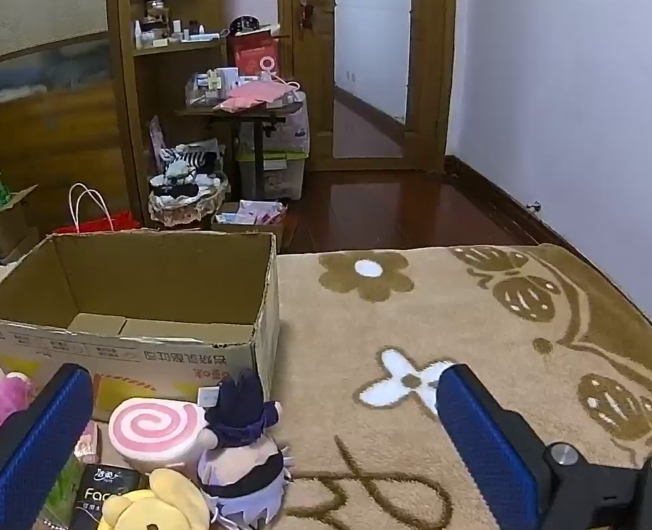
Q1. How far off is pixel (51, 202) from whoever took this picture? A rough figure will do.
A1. Looks like 133 centimetres.

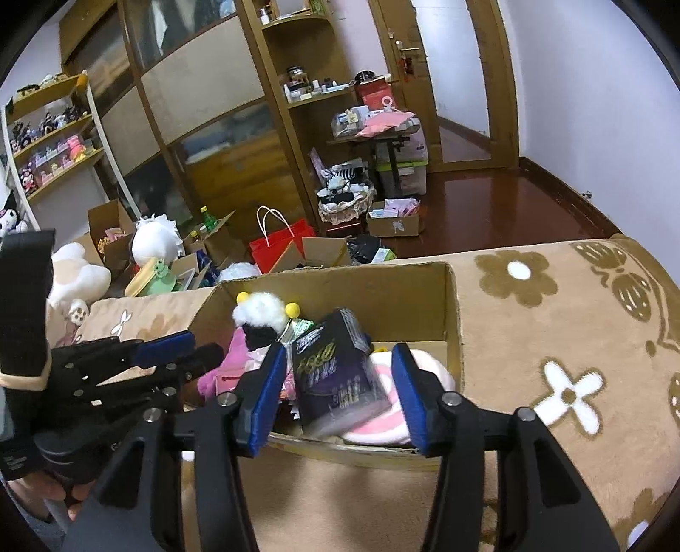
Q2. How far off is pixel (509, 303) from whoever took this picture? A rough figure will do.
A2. Looks like 26 centimetres.

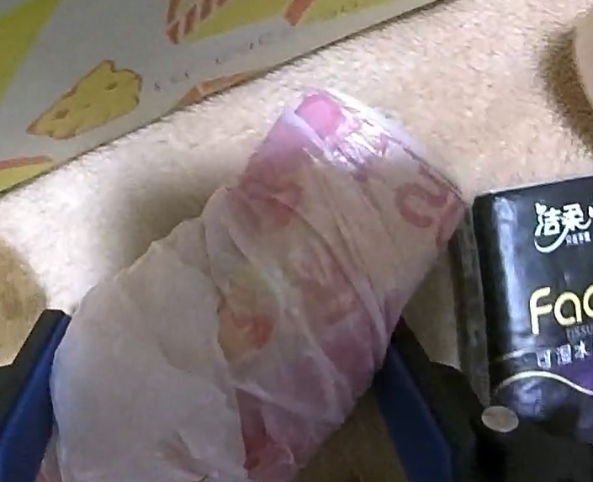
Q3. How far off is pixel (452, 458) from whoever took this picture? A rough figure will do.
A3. Looks like 7 centimetres.

